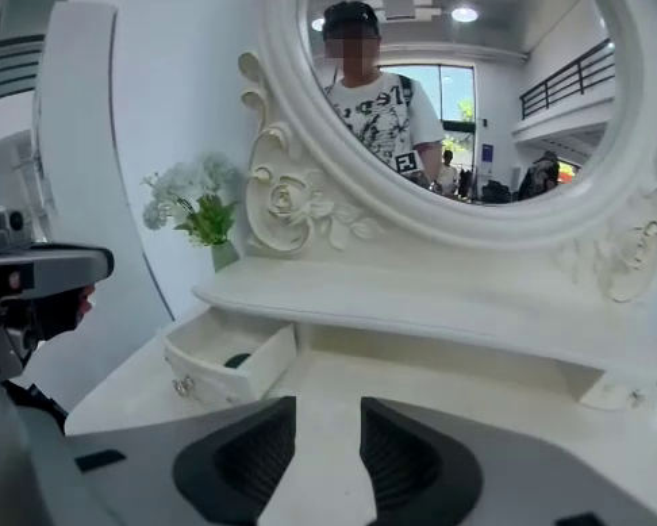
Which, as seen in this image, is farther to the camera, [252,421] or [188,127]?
[188,127]

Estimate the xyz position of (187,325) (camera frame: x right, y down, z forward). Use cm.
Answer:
(-19.5, 8.0, 23.8)

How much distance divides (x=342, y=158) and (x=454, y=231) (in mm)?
157

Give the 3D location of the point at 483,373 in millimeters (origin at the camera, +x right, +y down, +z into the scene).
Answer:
(204, 136, 204)

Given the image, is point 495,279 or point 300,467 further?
point 495,279

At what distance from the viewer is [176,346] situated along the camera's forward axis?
0.723 ft

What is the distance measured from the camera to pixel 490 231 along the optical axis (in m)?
0.205

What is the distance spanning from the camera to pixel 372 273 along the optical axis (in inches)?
11.06

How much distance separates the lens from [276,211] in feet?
0.942

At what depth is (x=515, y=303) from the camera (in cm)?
19.4

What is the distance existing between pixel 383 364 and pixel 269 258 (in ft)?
0.823

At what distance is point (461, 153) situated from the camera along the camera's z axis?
0.728ft

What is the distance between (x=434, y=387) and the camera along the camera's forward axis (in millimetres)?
199

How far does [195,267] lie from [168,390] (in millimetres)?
405

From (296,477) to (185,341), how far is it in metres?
0.223

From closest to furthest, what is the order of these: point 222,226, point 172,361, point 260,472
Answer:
point 260,472 → point 172,361 → point 222,226

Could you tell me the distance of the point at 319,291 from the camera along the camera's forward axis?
0.242 m

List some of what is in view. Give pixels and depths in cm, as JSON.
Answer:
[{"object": "drawer", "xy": [203, 368], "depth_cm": 15.6}]
